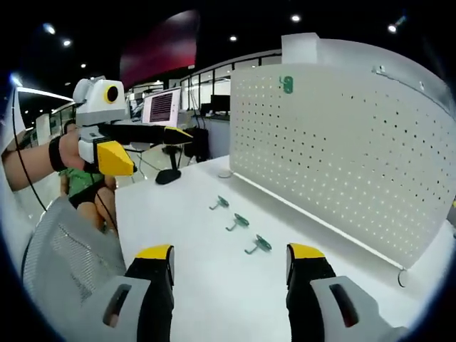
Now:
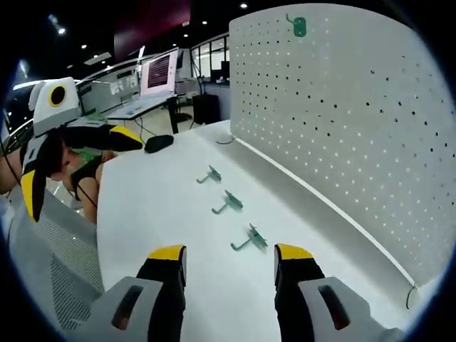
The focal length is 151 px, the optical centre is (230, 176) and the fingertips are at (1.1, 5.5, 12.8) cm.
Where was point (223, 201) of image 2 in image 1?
[233, 222]
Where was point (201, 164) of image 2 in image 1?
[208, 195]
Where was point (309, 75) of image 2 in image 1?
[295, 124]
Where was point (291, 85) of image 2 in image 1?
[281, 131]
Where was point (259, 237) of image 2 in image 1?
[265, 243]
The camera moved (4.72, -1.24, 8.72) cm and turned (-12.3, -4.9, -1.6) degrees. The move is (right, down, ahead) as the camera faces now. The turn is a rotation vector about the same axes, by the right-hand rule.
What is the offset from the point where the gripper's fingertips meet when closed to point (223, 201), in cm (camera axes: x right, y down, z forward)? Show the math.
Same point in image 1: (233, 222)
Lens distortion: small
Corrected for the turn = (233, 222) rotated by (12.3, 4.9, 1.6) degrees = (245, 189)
Parallax in x = 245 - 223 = 22 px
Pixels from centre = 245 - 230 = 15 px
Depth = (focal length * move right - pixels from centre * move ahead) / parallax = (151 * 4.72 - 15 * 8.72) / 22 = (712.72 - 130.8) / 22 = 581.92 / 22 = 26.5 cm
Right of the camera = (x - centre x) * depth / focal length = (223 - 230) * 26.5 / 151 = -1.2 cm
Down from the camera = (y - centre y) * depth / focal length = (201 - 176) * 26.5 / 151 = 4.4 cm
From the fingertips = (right, down, depth) - fingertips = (-1.2, 4.4, 26.5) - (1.1, 5.5, 12.8) = (-2.3, -1.1, 13.7) cm
Between the fingers? no
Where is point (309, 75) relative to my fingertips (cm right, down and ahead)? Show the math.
Same point in image 1: (295, 124)
Lens distortion: too large to triangulate
Estimated depth ≈ 18.4 cm
Right of the camera ≈ 13.2 cm
Down from the camera ≈ -16.8 cm
From the fingertips = (right, down, depth) - fingertips = (13.2, -16.8, 18.4) - (1.1, 5.5, 12.8) = (12.1, -22.3, 5.6) cm
Between the fingers? no
